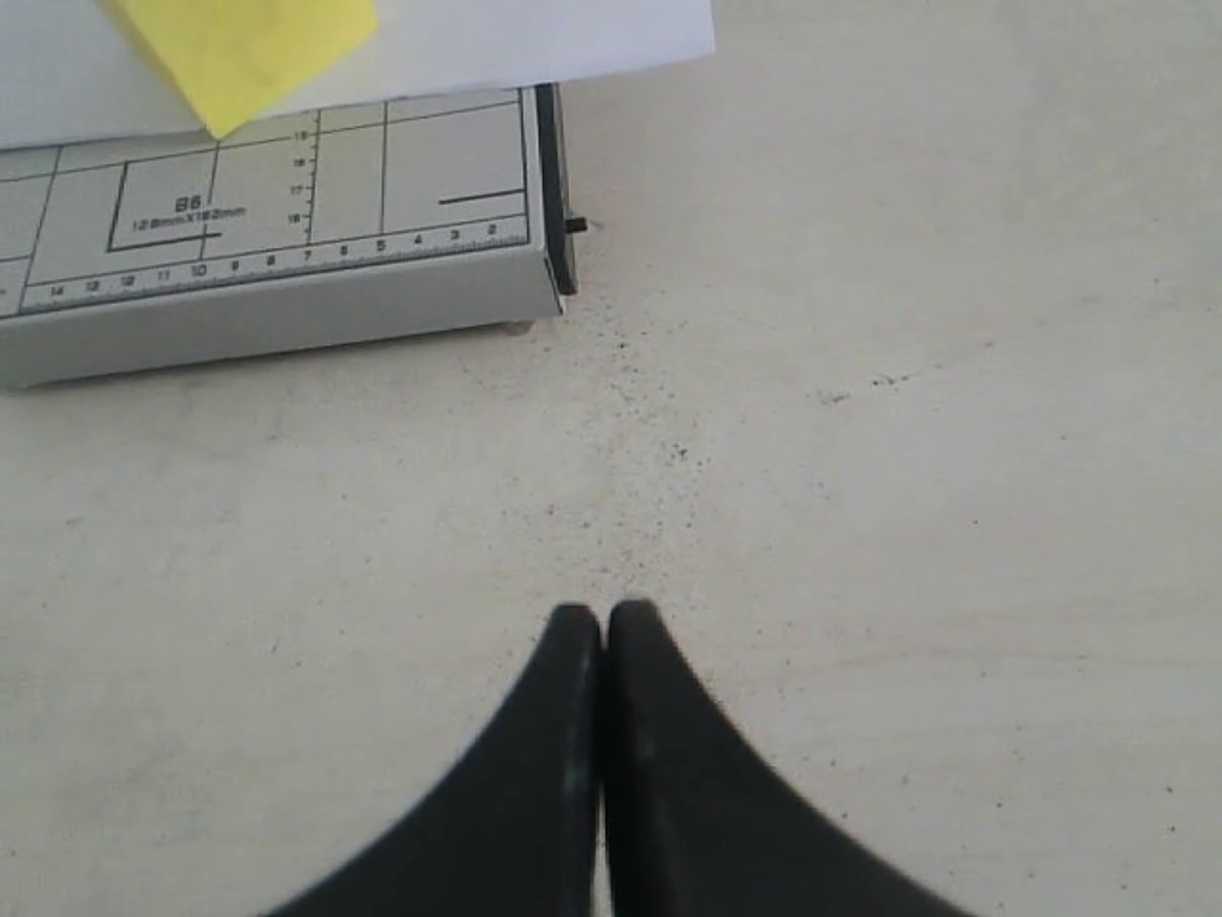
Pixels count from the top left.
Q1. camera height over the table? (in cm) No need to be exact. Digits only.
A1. 23

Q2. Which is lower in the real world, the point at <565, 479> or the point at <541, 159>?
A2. point at <565, 479>

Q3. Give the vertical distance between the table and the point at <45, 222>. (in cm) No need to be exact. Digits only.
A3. 4

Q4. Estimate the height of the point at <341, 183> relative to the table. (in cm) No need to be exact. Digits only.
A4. 4

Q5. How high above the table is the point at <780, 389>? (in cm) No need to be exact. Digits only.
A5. 0

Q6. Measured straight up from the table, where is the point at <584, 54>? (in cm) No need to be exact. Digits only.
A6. 4

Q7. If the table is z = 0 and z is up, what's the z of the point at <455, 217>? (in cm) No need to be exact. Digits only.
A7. 4

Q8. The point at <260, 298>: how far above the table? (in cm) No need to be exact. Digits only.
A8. 3

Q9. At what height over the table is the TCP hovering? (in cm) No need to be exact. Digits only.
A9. 11

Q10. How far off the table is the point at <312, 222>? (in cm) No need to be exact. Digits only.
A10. 4

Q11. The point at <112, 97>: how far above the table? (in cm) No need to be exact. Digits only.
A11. 4

